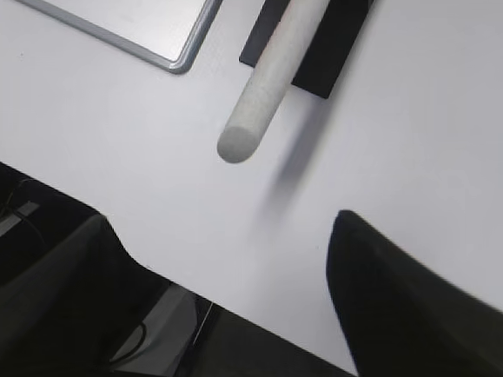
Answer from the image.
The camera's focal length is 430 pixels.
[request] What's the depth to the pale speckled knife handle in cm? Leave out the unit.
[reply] 19.5
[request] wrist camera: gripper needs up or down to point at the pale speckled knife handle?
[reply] up
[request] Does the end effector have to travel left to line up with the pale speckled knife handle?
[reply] nope
